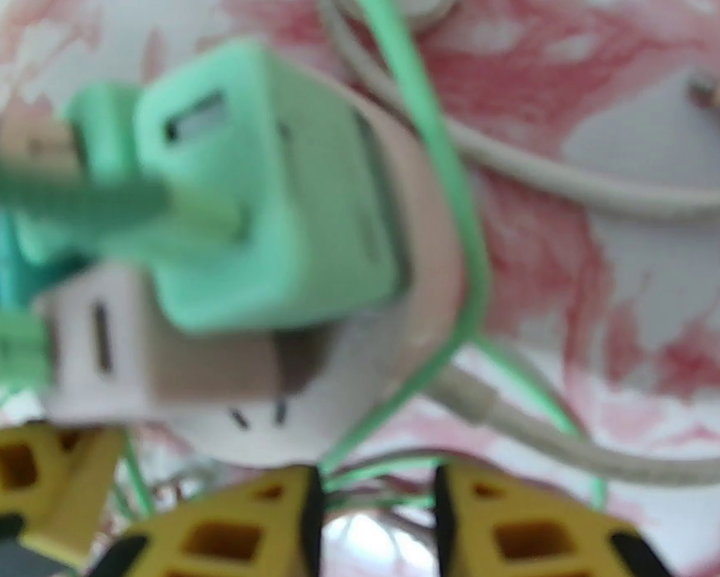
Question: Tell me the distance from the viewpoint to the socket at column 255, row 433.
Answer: 4.7 in or so.

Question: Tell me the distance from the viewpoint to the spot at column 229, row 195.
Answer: 2.8 in or so.

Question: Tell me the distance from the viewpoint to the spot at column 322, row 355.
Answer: 4.3 in or so.

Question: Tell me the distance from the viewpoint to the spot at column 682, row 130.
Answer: 4.5 in or so.

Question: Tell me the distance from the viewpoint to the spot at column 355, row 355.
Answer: 4.2 in or so.

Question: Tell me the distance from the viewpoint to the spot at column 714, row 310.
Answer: 4.5 in or so.

